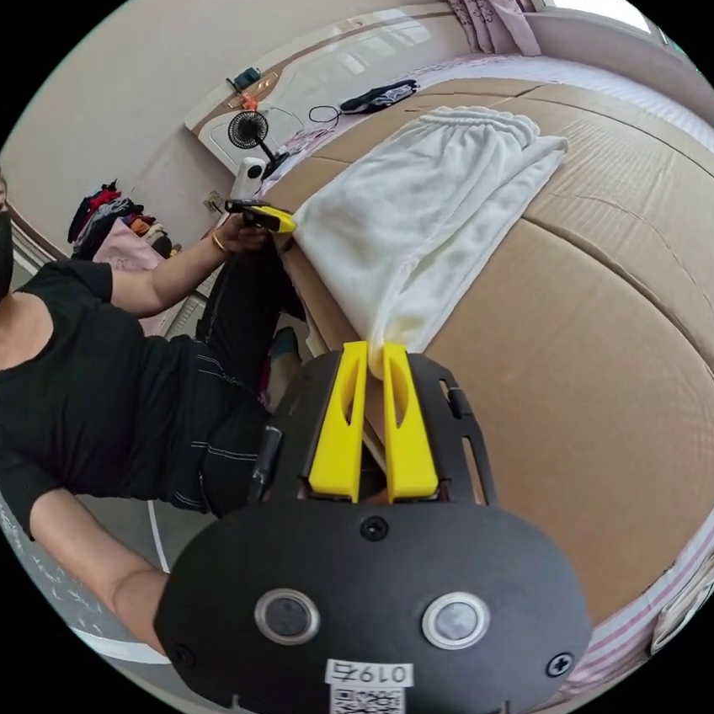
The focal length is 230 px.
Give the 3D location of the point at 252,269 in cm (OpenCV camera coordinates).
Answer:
(-61.3, -50.5, 122.4)

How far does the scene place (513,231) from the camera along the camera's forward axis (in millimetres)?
377

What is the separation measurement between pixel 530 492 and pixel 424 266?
17.24 inches

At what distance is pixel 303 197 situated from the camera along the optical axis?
40.32 inches

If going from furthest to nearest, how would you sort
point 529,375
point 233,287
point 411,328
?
point 233,287
point 411,328
point 529,375

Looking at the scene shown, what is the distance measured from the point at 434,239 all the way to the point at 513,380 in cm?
31.5

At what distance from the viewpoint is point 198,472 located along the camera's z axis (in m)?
0.74

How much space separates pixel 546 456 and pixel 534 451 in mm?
20

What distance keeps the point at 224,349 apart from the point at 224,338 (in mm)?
56

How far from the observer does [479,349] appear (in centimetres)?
36.0

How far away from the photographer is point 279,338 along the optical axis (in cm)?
146.1

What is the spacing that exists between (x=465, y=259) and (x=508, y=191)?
0.745 feet

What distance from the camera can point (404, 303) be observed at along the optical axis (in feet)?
1.39

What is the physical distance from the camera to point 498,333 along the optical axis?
0.35 metres

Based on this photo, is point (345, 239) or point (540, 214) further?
point (345, 239)

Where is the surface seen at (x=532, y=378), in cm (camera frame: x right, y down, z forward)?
(27.1, 3.4, 29.7)

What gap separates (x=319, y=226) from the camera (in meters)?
0.63

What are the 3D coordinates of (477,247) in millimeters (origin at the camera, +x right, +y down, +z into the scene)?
(240, -221, 396)

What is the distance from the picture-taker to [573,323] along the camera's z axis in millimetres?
276

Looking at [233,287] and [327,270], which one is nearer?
[327,270]

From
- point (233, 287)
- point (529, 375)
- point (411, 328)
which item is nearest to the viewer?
point (529, 375)

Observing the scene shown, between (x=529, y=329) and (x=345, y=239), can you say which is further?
(x=345, y=239)

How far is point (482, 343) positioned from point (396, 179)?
49.6 centimetres
